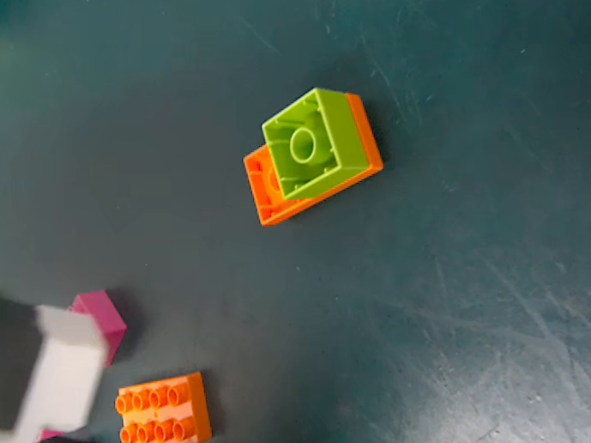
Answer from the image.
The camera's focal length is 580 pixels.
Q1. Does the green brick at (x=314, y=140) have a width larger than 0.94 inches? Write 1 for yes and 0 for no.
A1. 1

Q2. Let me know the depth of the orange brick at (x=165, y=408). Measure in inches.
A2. ~12.4 inches

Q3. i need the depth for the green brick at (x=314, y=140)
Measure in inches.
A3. ~9.1 inches

